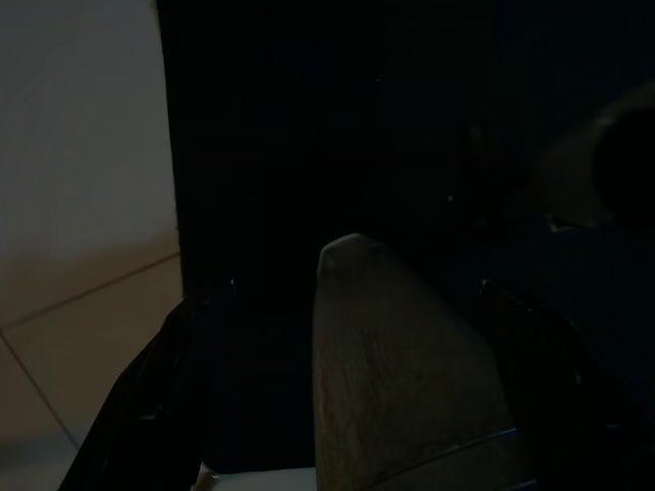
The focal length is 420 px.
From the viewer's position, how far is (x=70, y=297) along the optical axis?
23.84 inches

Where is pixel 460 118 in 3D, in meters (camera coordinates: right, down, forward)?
(0.168, -0.159, 0.522)

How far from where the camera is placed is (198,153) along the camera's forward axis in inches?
21.27

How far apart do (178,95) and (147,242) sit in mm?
197

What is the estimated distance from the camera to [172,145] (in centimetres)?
54.1

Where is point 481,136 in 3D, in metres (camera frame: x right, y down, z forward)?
(0.194, -0.136, 0.523)

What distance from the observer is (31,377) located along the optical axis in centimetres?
64.3

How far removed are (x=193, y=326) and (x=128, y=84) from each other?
55.2 centimetres

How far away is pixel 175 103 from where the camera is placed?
53.2 centimetres

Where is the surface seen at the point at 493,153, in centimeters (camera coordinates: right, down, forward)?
(21.0, -11.6, 52.3)

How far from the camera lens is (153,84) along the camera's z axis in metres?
0.536

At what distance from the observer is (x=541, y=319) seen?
0.272ft

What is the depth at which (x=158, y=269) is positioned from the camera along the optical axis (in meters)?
0.575

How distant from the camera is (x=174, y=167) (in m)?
0.545
